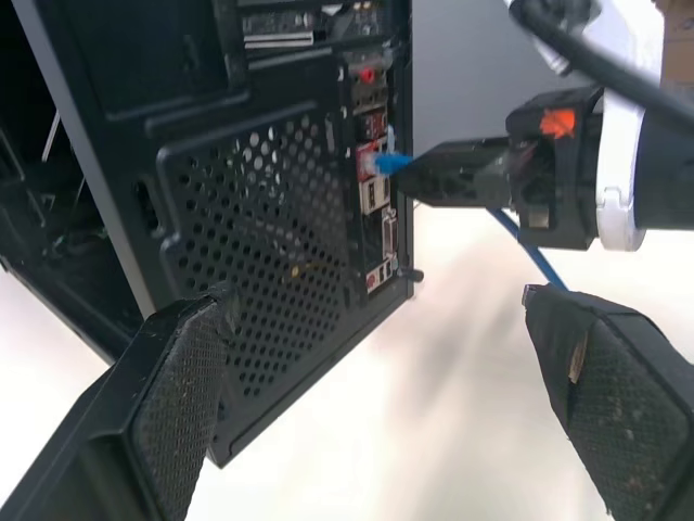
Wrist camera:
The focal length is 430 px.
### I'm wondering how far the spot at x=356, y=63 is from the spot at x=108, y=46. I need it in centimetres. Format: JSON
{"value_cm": 12.2}

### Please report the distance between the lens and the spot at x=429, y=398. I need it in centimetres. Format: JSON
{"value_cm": 26.2}

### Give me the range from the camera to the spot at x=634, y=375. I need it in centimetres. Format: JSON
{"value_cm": 6.3}

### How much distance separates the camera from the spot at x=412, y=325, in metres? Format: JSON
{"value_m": 0.322}

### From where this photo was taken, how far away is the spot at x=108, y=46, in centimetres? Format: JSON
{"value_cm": 13.6}

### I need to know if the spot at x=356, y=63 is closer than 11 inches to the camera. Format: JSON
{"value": true}

